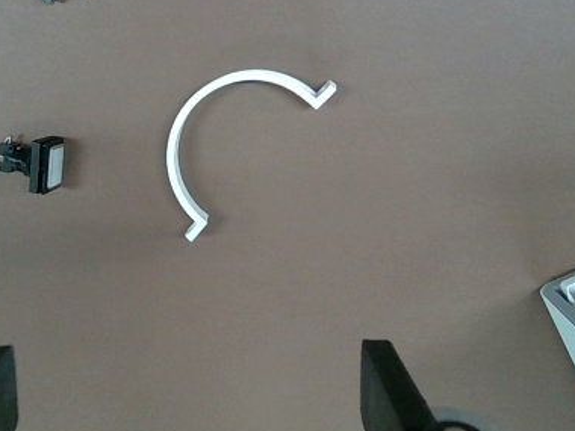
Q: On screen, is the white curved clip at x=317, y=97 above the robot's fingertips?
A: yes
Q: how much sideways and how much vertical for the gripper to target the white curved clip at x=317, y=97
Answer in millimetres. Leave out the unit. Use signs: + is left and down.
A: -88, -63
